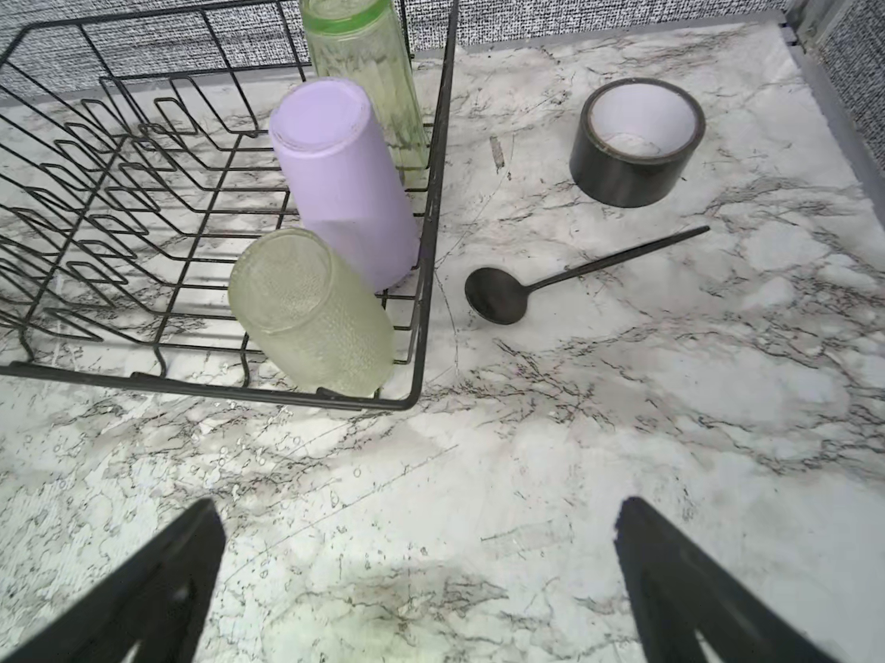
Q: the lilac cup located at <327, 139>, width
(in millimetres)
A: 64 millimetres or so.
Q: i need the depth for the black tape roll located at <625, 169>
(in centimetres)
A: It's about 31.5 centimetres away.
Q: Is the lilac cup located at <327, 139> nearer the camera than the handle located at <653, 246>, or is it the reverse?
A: Pretty sure it's the lilac cup.
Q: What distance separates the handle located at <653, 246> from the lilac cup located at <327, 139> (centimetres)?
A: Just about 26.7 centimetres.
